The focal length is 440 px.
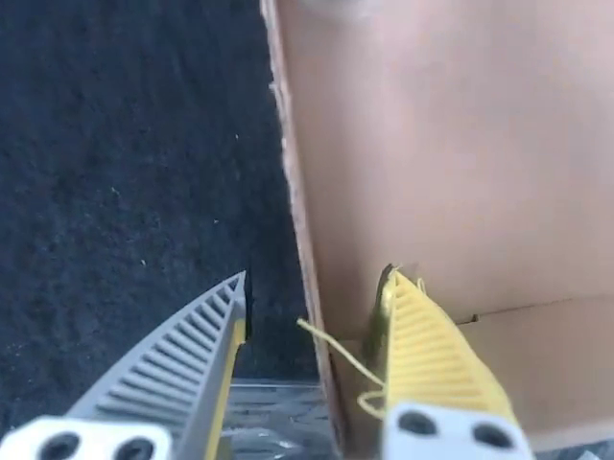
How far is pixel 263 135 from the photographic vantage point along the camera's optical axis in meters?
0.131

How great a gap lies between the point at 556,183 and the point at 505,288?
0.121 ft

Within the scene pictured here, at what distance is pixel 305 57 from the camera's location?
127 millimetres

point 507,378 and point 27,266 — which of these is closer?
point 507,378

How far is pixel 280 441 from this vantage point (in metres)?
0.153

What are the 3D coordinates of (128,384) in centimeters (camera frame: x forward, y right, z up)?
(8.7, -3.3, -3.2)

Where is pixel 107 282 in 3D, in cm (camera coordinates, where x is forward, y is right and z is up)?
(13.9, -5.9, -1.8)

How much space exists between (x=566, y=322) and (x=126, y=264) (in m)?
0.136

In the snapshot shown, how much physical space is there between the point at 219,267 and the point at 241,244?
0.034 feet

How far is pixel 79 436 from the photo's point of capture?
2.83 inches

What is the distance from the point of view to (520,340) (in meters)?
0.127

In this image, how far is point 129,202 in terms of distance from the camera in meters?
0.134

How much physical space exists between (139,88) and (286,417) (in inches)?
4.59

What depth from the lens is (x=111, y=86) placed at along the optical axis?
126 millimetres

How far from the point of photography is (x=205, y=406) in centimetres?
8.9

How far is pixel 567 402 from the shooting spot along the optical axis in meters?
0.108

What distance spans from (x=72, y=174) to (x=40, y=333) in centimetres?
5.3

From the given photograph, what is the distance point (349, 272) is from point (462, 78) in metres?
0.068

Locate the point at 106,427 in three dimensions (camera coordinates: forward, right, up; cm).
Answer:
(7.4, -3.2, -3.4)
